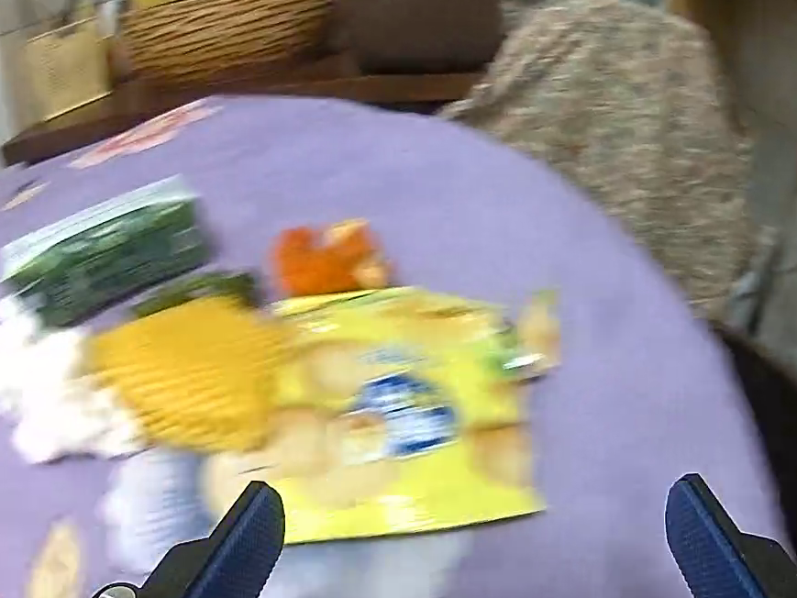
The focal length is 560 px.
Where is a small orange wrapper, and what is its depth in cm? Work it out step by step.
Location: (327, 255)
Edges: (273, 266), (379, 252)
Apparent size = sqrt((379 - 273)**2 + (266 - 252)**2) = 107 px
Real size ~ 5.6 cm
Depth = focal length * real size / apparent size = 560 * 5.6 / 107 = 29.3 cm
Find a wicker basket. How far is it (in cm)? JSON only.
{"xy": [226, 21], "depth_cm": 64.5}
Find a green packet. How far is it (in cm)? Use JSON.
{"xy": [107, 255], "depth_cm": 25.4}
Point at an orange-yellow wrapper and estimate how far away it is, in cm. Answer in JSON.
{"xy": [181, 379], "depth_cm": 20.3}
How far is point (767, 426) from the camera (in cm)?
51.6
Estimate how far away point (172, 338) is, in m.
0.225
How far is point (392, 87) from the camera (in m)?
0.704
